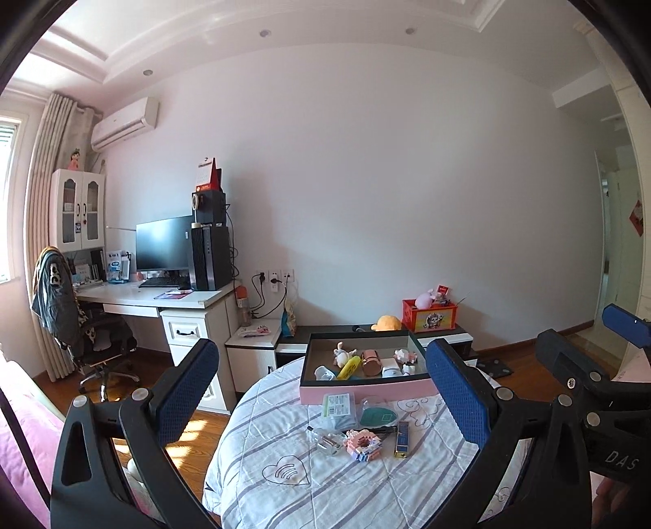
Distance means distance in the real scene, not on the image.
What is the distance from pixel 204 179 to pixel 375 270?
1235 millimetres

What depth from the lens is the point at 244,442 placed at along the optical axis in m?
0.328

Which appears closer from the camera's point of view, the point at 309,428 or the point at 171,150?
the point at 309,428

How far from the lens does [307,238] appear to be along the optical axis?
5.302ft

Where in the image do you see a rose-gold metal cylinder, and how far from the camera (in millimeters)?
(370,362), 527 millimeters

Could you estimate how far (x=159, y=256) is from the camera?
1508 mm

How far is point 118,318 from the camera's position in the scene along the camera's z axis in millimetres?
1243

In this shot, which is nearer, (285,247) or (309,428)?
(309,428)

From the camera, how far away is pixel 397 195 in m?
1.561

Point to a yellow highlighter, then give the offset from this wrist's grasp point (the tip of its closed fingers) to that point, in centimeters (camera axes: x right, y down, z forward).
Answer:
(350,366), offset (6.6, 18.1, 38.7)

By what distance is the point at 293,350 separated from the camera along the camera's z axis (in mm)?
1335

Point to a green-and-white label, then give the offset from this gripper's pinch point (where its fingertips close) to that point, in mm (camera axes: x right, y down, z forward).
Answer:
(337,407), offset (29, 207, 257)

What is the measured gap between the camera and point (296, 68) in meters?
1.463

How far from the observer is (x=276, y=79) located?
58.40 inches

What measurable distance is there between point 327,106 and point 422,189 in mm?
886

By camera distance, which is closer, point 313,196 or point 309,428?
point 309,428

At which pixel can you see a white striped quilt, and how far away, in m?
[326,480], 0.255 m

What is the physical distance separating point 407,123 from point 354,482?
1.904 m

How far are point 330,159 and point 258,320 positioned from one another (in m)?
1.176

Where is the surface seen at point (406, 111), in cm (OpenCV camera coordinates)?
(62.3, -112.9, 148.1)

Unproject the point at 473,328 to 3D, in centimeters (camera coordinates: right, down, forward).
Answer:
(119.0, 46.7, 165.2)
